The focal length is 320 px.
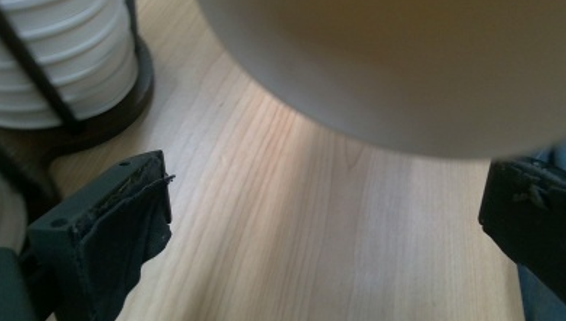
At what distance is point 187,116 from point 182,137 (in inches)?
0.61

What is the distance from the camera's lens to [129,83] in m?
0.181

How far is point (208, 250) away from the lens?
0.542ft

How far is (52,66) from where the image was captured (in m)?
0.133

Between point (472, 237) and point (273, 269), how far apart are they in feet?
0.454

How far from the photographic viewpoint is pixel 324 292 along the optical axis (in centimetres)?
16.9

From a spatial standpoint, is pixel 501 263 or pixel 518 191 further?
pixel 501 263

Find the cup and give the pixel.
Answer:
[420,54]

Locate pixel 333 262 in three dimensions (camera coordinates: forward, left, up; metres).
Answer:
(0.178, -0.028, -0.057)

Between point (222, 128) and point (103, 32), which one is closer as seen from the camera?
point (103, 32)

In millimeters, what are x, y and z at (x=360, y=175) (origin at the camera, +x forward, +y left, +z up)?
(210, -52, -10)

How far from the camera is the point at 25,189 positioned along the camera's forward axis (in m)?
0.142

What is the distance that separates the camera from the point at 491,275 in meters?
0.198

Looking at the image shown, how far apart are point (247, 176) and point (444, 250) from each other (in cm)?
13.4

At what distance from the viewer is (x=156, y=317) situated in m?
0.146

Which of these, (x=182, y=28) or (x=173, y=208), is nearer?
(x=173, y=208)

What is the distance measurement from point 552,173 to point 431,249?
0.148 meters

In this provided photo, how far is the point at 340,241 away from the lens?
184 millimetres
